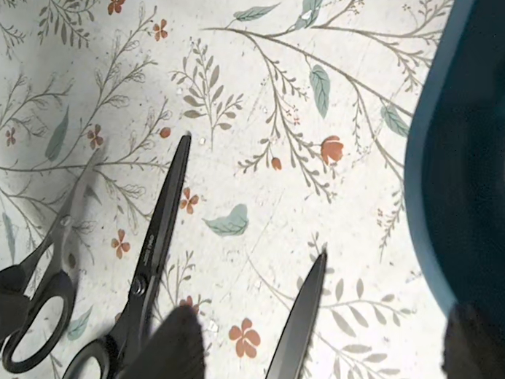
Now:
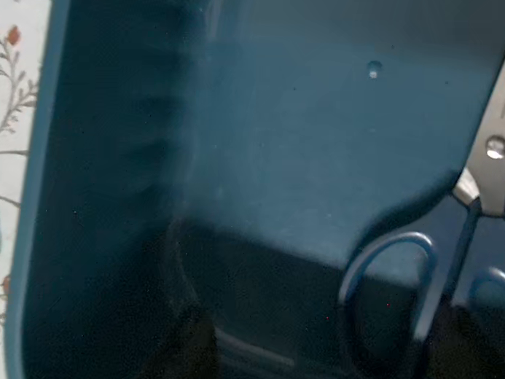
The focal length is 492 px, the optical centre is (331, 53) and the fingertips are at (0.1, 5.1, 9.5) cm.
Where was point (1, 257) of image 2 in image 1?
[325, 121]
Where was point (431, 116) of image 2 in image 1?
out of view
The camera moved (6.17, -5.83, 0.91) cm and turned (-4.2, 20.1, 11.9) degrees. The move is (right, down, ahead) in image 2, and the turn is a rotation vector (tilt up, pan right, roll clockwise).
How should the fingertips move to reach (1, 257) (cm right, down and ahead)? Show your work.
Match in image 1: (325, 121)
Lens distortion: small
Corrected for the turn = (325, 121) rotated by (4.2, -20.1, -11.9) degrees = (158, 106)
Parallax in x = 158 − 1 = 157 px
Pixels from centre = 158 − 331 = -173 px
Depth = (focal length × move right − pixels from centre × move ahead) ÷ parallax = (492 × 6.17 − (-173) × 0.91) ÷ 157 = (3035.64 − (-157.43)) ÷ 157 = 3193.07 ÷ 157 = 20.3 cm
Right of the camera ≈ -13.6 cm
Down from the camera ≈ 7.9 cm
Offset = (right, down, depth) − fingertips = (-13.6, 7.9, 20.3) − (0.1, 5.1, 9.5) = (-13.7, 2.8, 10.8) cm
Would the fingertips close on that exact spot? no
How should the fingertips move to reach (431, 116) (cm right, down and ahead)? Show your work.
Match in image 1: out of view, so can't triangulate
Depth ≈ 17.7 cm
Right of the camera ≈ 3.6 cm
Down from the camera ≈ 2.1 cm
Offset = (right, down, depth) − fingertips = (3.6, 2.1, 17.7) − (0.1, 5.1, 9.5) = (3.5, -3.0, 8.2) cm
Would the fingertips close on that exact spot? no
